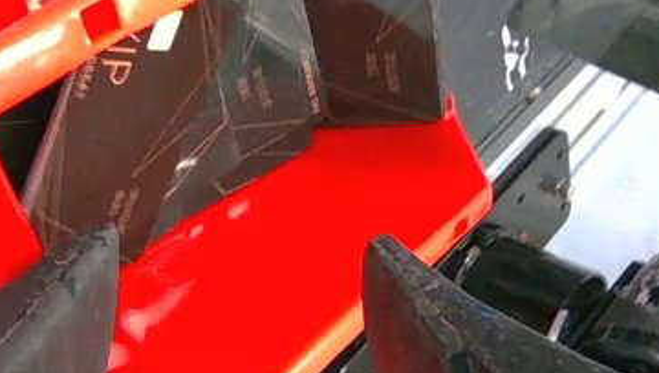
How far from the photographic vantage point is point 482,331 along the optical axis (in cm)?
9.7

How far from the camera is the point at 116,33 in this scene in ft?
0.420

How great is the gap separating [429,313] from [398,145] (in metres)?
0.164

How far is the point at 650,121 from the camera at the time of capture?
0.559m

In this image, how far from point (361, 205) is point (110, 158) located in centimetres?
7.7

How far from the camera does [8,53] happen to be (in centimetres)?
11.5

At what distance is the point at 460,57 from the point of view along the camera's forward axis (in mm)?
361

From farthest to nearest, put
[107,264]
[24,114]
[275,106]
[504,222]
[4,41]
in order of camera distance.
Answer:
[504,222] > [275,106] > [24,114] > [107,264] > [4,41]

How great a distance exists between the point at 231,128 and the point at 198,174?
17 mm

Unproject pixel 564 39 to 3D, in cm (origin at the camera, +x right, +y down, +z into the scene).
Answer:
(4.0, -2.6, 14.0)

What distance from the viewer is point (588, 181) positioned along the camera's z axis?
51.3 cm

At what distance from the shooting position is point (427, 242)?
23.1cm

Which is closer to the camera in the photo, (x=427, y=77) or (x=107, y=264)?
(x=107, y=264)

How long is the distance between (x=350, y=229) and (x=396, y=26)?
6.5 centimetres

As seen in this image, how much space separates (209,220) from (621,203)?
0.402 m

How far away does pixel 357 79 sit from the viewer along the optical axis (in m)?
0.262

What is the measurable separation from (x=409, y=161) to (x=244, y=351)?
0.087m

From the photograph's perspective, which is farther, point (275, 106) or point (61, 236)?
point (275, 106)

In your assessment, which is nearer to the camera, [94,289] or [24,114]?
[94,289]

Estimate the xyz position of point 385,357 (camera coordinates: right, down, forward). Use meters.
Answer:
(0.009, 0.028, 0.131)

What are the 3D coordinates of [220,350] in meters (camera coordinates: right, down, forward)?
(-0.029, 0.042, 0.206)

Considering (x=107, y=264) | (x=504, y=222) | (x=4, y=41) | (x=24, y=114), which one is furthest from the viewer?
(x=504, y=222)

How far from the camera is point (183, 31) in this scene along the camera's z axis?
213 millimetres
